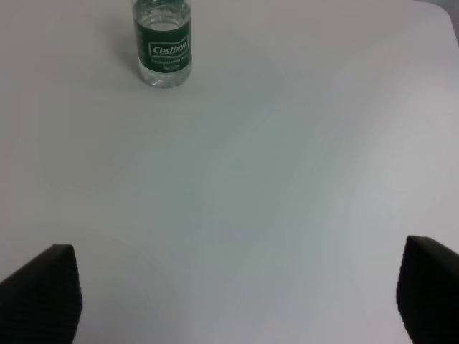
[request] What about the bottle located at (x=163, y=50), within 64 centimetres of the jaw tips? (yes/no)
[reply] Yes
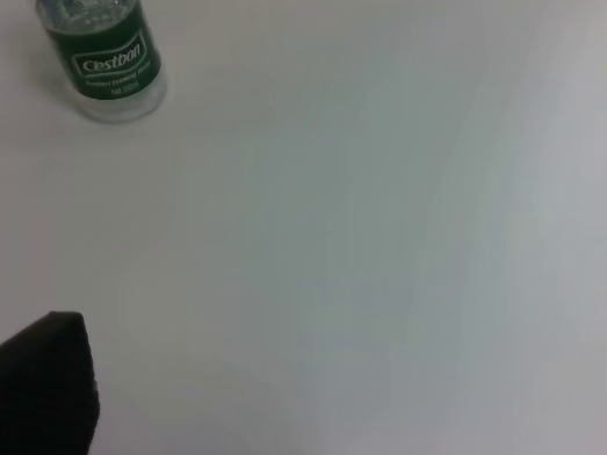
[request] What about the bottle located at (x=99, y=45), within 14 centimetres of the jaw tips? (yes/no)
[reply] No
